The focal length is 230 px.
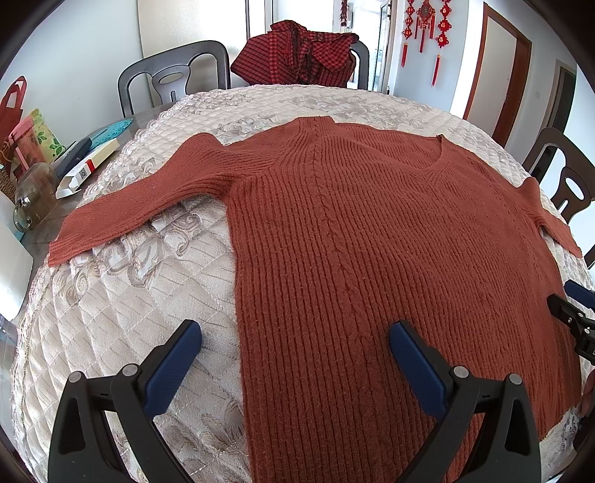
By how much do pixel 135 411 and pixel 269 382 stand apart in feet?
0.182

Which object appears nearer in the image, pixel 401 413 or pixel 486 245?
pixel 401 413

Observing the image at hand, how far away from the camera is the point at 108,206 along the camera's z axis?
153mm

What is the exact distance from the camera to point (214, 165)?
0.155 meters

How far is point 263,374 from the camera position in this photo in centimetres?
8.6

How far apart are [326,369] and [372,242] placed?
0.241 ft

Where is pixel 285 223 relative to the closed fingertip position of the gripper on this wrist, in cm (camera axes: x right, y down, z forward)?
(-0.5, -5.4, 0.4)

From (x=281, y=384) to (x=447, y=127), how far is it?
0.499 metres

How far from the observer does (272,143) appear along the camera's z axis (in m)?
0.200

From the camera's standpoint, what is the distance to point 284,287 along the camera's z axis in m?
0.110

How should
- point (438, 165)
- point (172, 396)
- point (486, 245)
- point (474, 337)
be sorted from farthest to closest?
point (438, 165) → point (486, 245) → point (474, 337) → point (172, 396)

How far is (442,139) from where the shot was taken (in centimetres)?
23.6

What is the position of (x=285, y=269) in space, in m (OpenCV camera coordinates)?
(-0.004, 0.007, 0.116)

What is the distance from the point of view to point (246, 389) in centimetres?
8.1

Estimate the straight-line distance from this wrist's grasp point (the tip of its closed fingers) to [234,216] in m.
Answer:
0.071

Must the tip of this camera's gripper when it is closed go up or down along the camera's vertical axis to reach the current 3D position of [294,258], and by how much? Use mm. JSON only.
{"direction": "up", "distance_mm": 33}

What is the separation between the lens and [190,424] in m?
0.074

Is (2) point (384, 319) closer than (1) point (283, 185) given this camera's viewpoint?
Yes

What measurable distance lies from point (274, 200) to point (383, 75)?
357.9 cm

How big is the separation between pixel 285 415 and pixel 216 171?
6.11 inches

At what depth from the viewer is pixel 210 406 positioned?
8.1 centimetres

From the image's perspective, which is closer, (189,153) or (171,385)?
(171,385)

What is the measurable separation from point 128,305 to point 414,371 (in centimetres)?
15.0

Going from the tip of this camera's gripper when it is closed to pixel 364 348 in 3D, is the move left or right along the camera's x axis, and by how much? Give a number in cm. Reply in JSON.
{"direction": "right", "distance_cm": 3.2}

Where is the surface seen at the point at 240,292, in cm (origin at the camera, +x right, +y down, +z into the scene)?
(-2.6, 1.8, 11.0)

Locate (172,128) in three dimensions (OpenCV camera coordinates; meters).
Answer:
(-0.182, -0.192, 0.271)

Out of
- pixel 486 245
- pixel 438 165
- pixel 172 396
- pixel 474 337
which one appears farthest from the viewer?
pixel 438 165
